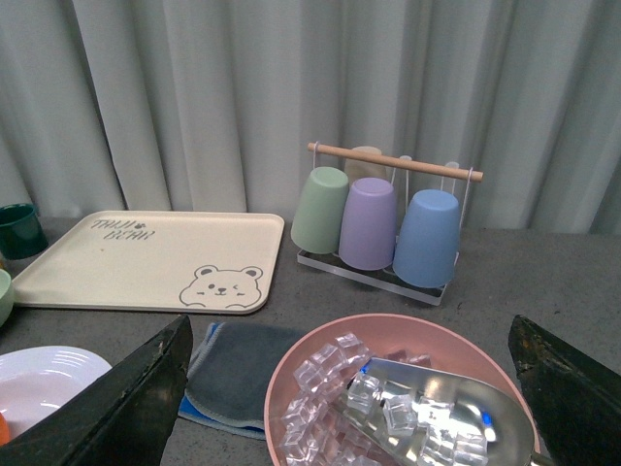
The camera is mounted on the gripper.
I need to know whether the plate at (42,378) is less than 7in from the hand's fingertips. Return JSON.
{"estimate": false}
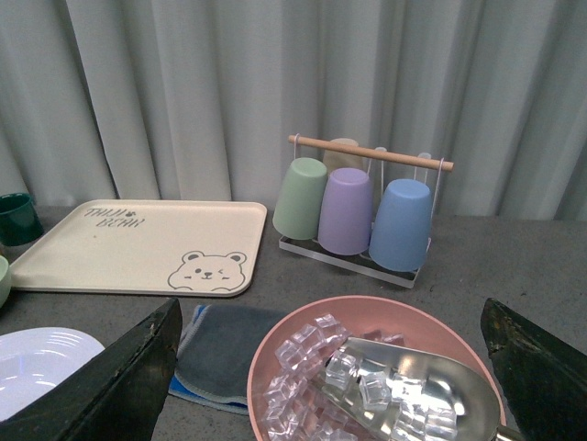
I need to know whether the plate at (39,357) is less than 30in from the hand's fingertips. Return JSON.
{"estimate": true}
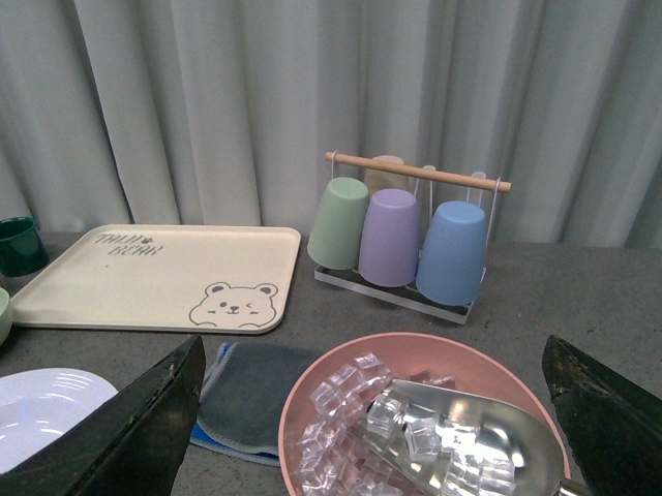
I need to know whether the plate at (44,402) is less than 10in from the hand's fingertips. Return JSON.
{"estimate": false}
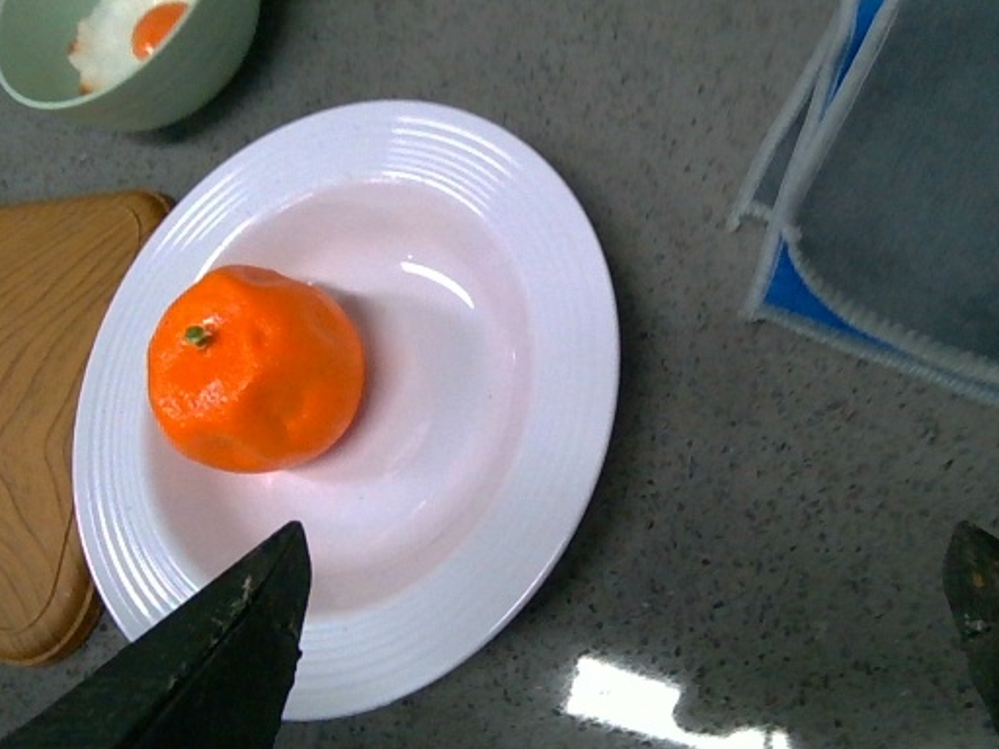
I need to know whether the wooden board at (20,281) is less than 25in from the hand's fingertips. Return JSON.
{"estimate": true}
